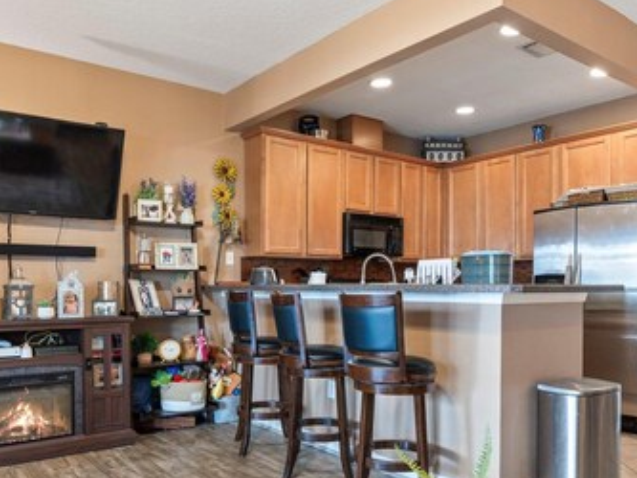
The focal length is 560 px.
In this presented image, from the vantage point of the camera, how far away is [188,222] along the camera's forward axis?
4.60 m

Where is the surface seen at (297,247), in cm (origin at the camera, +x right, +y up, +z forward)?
(-20, -9, 518)

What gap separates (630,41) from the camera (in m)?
3.72

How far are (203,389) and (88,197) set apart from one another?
173 centimetres

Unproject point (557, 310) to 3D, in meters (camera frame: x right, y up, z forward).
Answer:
(1.29, -0.40, 3.03)

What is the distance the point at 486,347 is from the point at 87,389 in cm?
266

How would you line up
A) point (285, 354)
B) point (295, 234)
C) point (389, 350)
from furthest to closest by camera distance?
point (295, 234) > point (285, 354) > point (389, 350)

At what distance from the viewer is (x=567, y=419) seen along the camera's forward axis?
2670 millimetres

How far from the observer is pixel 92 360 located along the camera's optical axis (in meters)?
3.79

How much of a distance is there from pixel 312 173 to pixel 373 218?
88 cm

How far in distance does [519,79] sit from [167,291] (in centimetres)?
345

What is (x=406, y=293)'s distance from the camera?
119 inches

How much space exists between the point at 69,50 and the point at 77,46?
103 mm

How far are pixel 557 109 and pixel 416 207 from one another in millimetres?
1667

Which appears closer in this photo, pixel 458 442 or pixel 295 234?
pixel 458 442

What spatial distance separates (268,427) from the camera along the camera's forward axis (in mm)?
4337

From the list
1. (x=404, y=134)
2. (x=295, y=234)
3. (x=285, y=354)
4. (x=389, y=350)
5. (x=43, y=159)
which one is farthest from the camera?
(x=404, y=134)

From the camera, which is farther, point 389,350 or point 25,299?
point 25,299

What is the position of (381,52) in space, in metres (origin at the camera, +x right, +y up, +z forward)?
(0.38, 1.12, 3.52)

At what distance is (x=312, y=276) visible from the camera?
493cm

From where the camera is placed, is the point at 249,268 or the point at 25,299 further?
the point at 249,268

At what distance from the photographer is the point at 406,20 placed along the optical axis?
3.37m

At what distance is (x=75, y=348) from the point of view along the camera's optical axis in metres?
3.77
